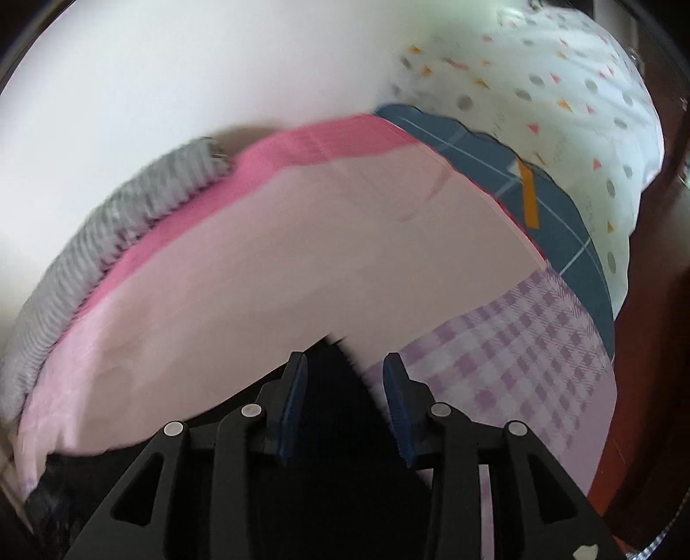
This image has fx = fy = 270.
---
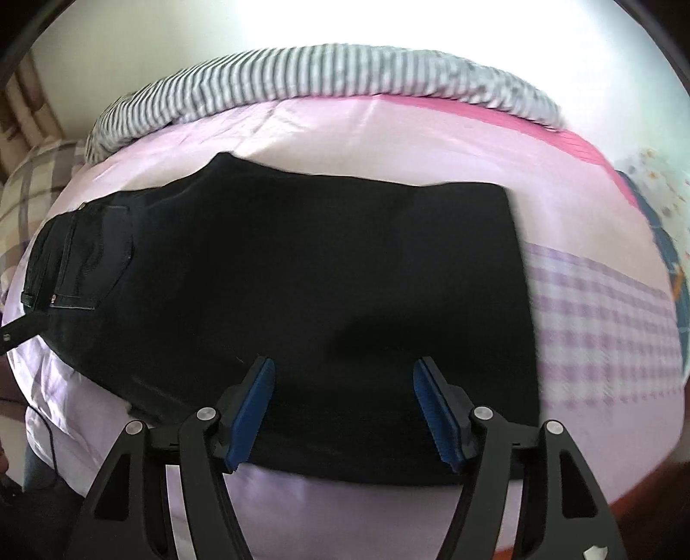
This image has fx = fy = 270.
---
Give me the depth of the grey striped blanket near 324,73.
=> It's roughly 30.0 centimeters from the lens.
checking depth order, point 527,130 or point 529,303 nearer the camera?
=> Point 529,303, it seems.
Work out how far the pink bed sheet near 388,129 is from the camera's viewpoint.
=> Estimated at 27.5 centimeters.
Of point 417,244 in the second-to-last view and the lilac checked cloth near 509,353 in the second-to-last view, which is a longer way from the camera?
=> It would be point 417,244 in the second-to-last view.
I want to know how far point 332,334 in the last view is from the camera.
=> 13.8 centimeters.
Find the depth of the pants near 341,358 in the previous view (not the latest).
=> Around 16.8 centimeters.
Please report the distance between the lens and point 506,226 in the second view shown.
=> Roughly 17.0 centimeters.
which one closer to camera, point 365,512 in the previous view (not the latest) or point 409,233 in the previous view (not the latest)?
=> Point 365,512 in the previous view (not the latest) is closer to the camera.
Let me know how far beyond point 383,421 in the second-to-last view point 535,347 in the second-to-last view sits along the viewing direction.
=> 2.2 centimeters.
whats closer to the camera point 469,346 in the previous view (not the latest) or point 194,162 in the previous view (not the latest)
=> That's point 469,346 in the previous view (not the latest).
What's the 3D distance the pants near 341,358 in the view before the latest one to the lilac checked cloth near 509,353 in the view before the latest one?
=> The distance is about 11.8 centimeters.
